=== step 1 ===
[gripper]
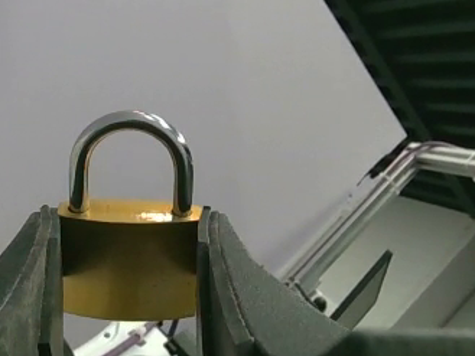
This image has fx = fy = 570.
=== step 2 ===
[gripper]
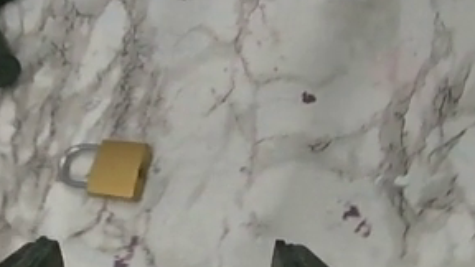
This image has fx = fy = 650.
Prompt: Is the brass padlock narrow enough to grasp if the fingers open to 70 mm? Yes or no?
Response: Yes

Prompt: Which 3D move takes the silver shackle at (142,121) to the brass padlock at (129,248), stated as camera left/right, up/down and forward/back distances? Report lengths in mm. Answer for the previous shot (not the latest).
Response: 3 mm to the left, 30 mm down, 2 mm forward

